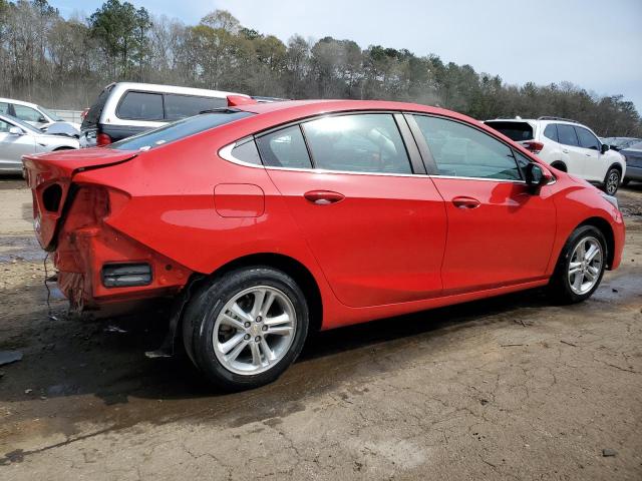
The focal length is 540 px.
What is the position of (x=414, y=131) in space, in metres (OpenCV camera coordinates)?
(0.66, -0.76, 3.77)

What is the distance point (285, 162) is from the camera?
3.17 meters

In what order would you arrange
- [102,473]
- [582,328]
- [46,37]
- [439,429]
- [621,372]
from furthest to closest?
[46,37] → [582,328] → [621,372] → [439,429] → [102,473]

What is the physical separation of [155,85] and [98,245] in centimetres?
752

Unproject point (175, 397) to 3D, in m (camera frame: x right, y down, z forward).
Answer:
(-0.82, 0.88, 3.02)

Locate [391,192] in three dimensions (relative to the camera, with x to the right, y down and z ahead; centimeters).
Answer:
(45, -31, 345)

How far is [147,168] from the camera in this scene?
2.79 m

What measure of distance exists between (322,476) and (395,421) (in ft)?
1.94

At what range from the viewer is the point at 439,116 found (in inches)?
156

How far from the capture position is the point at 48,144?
12.2 meters

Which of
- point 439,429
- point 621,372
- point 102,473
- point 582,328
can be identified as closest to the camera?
point 102,473

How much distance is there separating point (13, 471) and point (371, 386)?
185 centimetres

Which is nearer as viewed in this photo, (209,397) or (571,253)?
(209,397)

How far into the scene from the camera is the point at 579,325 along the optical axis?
432 cm

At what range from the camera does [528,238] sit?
4.22 m

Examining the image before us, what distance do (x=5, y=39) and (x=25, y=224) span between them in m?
50.2

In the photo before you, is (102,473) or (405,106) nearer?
(102,473)

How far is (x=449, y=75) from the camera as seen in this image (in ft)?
171

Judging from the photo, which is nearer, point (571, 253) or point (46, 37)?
point (571, 253)

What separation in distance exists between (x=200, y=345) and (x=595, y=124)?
2215 inches

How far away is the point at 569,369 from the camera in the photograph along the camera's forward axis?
3.47 meters

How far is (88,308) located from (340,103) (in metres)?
1.99

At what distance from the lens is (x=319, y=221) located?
3.16m
